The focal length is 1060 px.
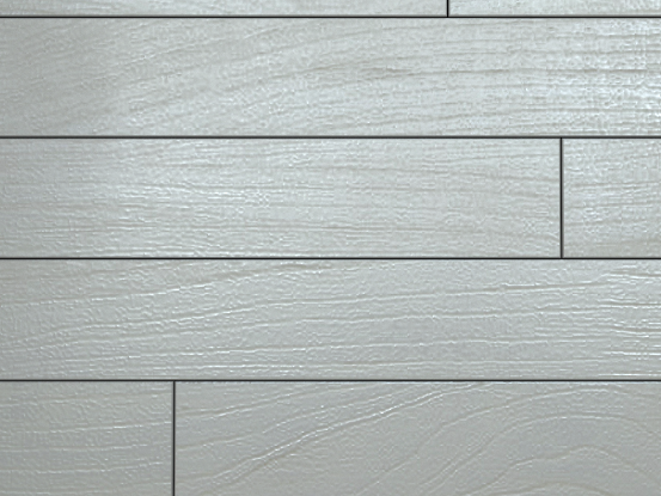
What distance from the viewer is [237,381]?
1171 mm

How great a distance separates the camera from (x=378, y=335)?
116 centimetres

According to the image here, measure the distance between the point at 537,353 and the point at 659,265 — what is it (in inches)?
6.4

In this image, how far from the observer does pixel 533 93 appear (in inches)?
44.3

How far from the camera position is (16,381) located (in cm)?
118

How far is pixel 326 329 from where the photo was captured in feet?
3.81

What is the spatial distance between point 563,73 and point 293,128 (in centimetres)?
30

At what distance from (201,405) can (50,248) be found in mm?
235

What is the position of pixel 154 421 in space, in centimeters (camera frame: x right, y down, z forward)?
(-19, 18, 118)

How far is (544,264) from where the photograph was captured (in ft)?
3.74

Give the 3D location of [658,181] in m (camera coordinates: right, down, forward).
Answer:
(0.35, -0.07, 1.13)

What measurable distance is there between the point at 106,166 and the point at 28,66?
0.14 metres

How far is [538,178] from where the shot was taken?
113 cm

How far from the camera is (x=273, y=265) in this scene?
1.16 m

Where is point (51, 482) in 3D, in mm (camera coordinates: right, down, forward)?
(-297, 248, 1190)

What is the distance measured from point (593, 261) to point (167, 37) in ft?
1.71

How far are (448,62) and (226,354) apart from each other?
1.30 ft

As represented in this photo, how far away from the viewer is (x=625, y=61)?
112 centimetres
